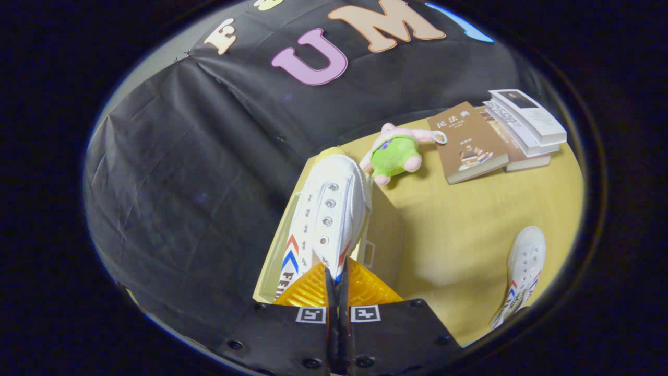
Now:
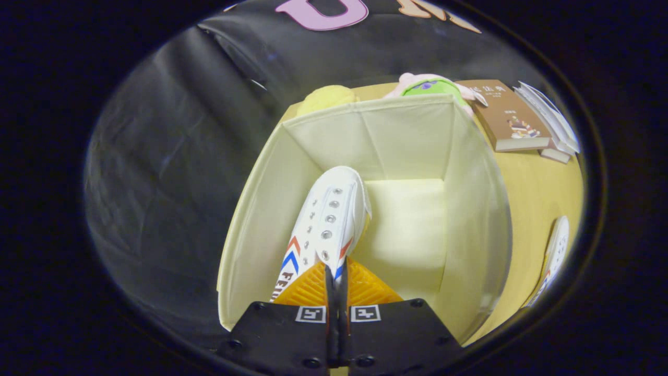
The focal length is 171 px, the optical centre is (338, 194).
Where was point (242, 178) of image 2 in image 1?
[278, 219]
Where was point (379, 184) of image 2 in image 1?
hidden
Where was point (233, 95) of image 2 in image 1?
[262, 152]
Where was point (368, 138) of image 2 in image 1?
hidden
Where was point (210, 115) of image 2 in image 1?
[246, 169]
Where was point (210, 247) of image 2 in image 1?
[252, 271]
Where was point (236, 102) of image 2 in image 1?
[266, 158]
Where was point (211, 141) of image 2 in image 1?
[250, 190]
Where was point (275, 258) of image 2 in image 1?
hidden
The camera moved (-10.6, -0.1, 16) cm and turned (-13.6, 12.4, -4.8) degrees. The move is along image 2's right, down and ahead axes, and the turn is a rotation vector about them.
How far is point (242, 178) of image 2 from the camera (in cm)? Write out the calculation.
In image 1: (278, 219)
Lens distortion: too large to triangulate
Depth ~ 67.9 cm
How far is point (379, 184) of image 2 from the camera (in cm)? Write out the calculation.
In image 1: hidden, so can't triangulate
Depth ~ 27.1 cm
